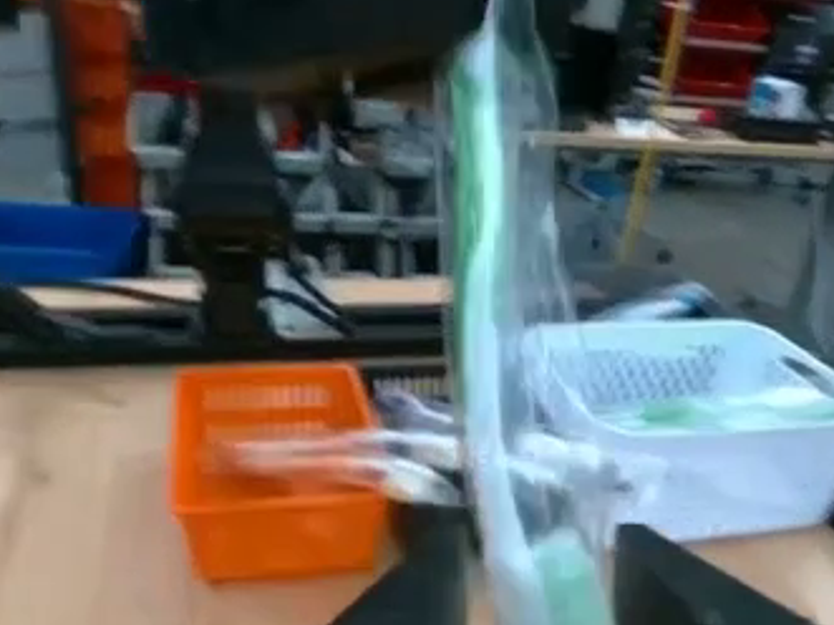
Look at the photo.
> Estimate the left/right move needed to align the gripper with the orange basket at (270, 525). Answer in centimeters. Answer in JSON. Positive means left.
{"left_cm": 10.4}
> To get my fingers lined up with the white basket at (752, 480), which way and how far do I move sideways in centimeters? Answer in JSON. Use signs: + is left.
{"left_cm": -16.1}
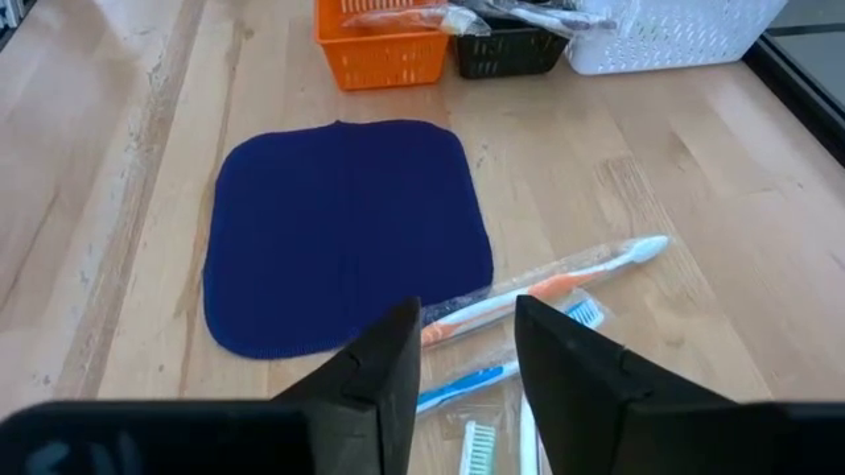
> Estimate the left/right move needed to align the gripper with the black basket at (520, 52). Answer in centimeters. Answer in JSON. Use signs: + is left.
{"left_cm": -7.2}
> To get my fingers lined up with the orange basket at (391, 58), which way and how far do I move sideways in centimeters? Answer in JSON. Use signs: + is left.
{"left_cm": 3.9}
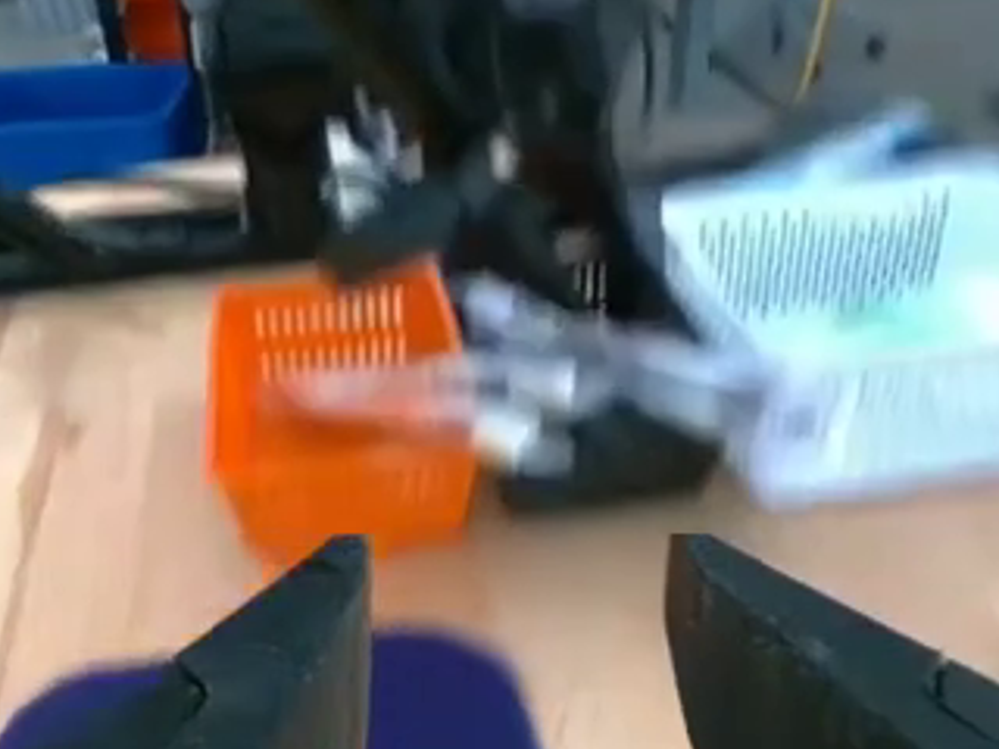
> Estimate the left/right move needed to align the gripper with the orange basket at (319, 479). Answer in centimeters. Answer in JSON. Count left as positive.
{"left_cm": 4.8}
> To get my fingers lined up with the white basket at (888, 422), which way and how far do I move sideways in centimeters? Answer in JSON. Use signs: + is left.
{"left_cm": -18.1}
